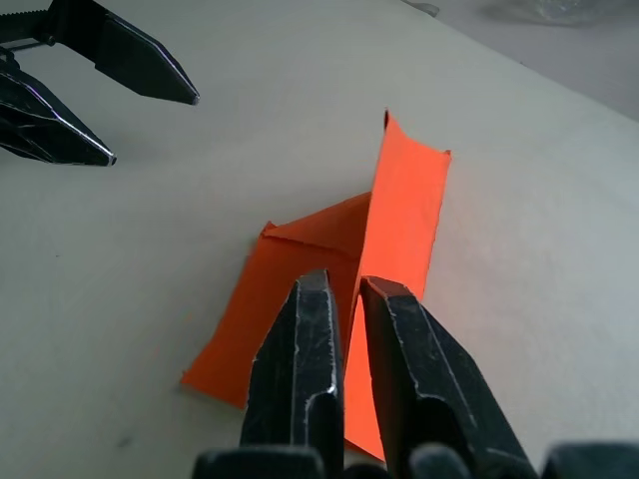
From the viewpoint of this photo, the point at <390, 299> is 7.8cm away.
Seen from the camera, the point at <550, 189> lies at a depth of 18.9cm.
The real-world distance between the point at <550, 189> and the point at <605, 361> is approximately 8.6cm.
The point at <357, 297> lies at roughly 10.7cm from the camera.
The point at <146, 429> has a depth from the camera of 13.3cm.
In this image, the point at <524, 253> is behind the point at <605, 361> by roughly 3.0cm.
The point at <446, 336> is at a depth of 7.0cm.
